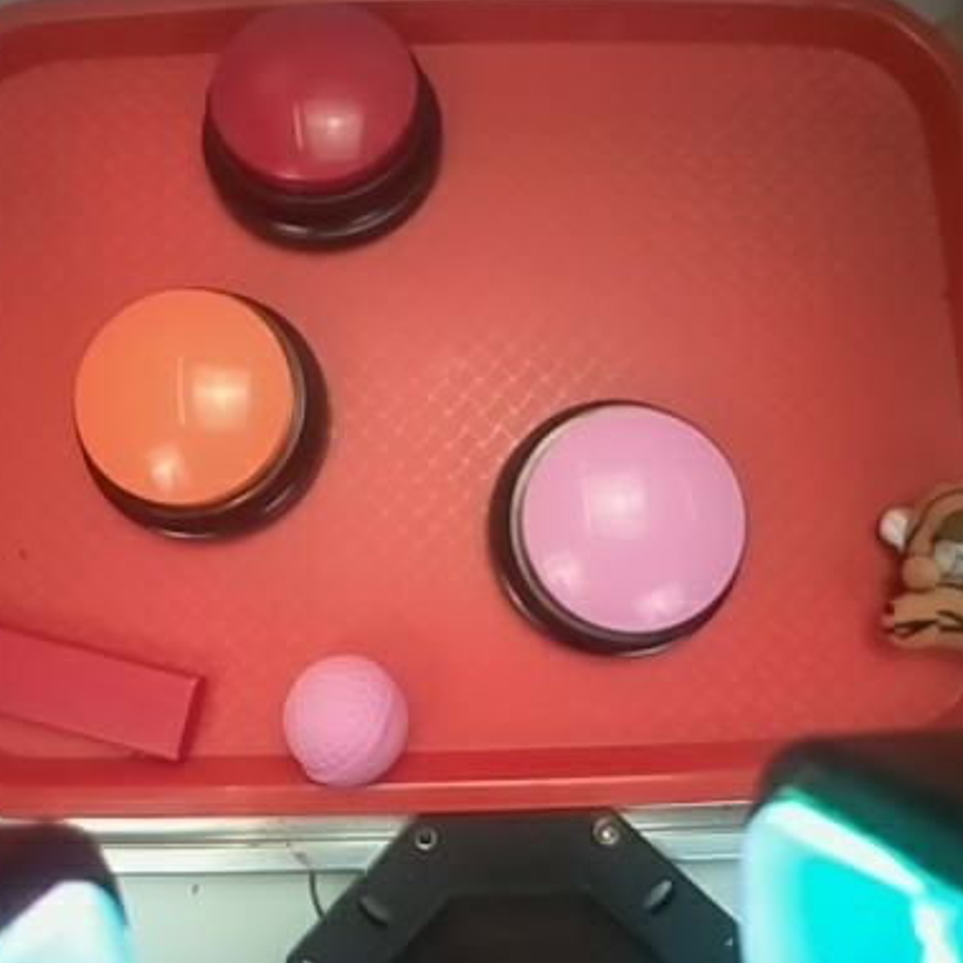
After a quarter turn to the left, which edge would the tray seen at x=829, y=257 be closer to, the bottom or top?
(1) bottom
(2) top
(2)
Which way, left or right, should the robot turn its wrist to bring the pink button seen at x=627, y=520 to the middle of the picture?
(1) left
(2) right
(2)
